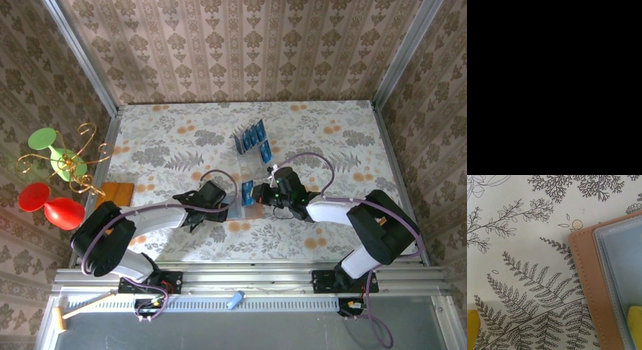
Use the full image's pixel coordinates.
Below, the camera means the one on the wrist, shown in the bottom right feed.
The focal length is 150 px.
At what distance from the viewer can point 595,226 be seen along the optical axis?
4.06 inches

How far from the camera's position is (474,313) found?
8.8cm

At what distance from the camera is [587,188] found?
0.108 m

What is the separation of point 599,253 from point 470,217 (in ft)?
0.320

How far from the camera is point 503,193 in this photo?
109mm

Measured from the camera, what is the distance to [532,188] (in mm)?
109

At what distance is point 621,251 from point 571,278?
3.8cm

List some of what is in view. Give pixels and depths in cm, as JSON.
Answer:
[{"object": "card holder", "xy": [585, 284], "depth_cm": 10.2}]

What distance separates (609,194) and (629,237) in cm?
3.5

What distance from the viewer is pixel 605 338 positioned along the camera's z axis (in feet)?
0.329

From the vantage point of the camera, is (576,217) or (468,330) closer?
(468,330)

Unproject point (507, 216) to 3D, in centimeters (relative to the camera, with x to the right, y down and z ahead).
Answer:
(-3.5, -3.4, 10.8)

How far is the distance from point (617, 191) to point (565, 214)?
4.1 centimetres

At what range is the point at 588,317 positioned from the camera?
10.4 cm

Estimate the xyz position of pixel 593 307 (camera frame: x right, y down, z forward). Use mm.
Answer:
(26, 30, 101)

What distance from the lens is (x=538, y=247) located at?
10.7cm

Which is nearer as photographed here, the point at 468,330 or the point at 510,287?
the point at 468,330
